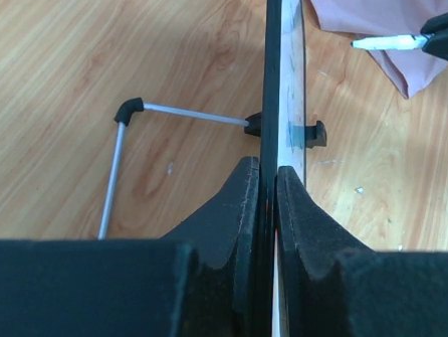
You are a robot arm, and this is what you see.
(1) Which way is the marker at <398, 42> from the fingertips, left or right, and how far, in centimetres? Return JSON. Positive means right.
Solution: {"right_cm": 8}
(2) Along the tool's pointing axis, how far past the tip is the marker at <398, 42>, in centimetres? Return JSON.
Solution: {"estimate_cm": 14}
